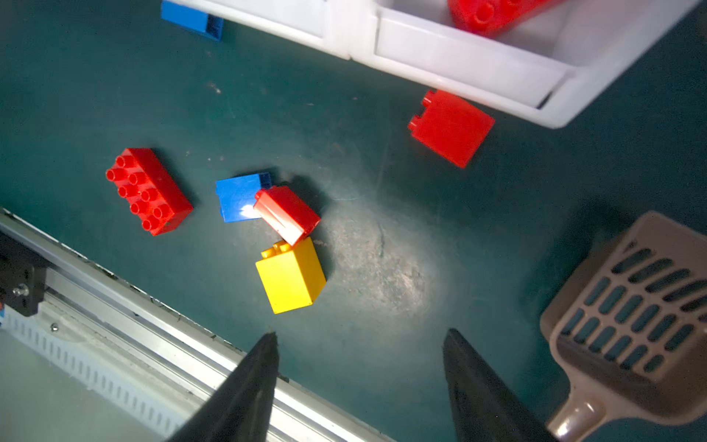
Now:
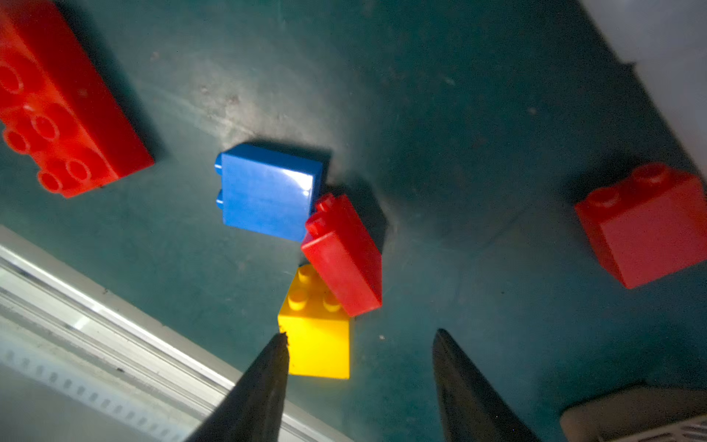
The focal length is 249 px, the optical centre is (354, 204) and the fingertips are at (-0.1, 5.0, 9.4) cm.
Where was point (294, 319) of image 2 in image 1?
[265, 261]
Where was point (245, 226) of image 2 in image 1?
[235, 219]
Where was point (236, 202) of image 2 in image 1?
[227, 206]
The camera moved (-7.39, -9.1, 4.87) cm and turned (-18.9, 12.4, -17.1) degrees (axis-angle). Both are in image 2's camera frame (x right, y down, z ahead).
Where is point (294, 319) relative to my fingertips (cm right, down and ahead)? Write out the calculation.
In image 1: (265, 261)
Lens distortion: small
With the camera's turn undone = (265, 261) rotated by (18.9, -12.4, 17.1) degrees = (197, 140)
Shift in y = 140 − 319 = -179 px
Pixels from centre = 140 − 204 = -64 px
Depth = (focal length × move down − pixels from centre × move ahead) / shift = (249 × (-9.1) − (-64) × 4.87) / (-179) = (-2265.9 − (-311.68)) / (-179) = -1954.22 / (-179) = 10.9 cm
Right of the camera ≈ -2.6 cm
Down from the camera ≈ 4.7 cm
From the fingertips = (right, down, depth) − fingertips = (-2.6, 4.7, 10.9) − (-0.1, 5.0, 9.4) = (-2.5, -0.3, 1.5) cm
Is that point where the fingertips would close? maybe
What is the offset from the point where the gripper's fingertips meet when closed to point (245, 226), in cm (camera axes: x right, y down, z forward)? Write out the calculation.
In image 1: (235, 219)
Lens distortion: small
With the camera's turn undone = (235, 219) rotated by (18.9, -12.4, 17.1) degrees = (164, 78)
Shift in y = 78 − 226 = -148 px
Pixels from centre = 78 − 204 = -126 px
Depth = (focal length × move down − pixels from centre × move ahead) / shift = (249 × (-9.1) − (-126) × 4.87) / (-148) = (-2265.9 − (-613.62)) / (-148) = -1652.28 / (-148) = 11.2 cm
Right of the camera = (x − centre x) × depth / focal length = (245 − 354) × 11.2 / 249 = -4.9 cm
Down from the camera = (y − centre y) × depth / focal length = (226 − 204) × 11.2 / 249 = 1.0 cm
From the fingertips = (right, down, depth) − fingertips = (-4.9, 1.0, 11.2) − (-0.1, 5.0, 9.4) = (-4.8, -4.0, 1.8) cm
Is that point where the fingertips would close? no
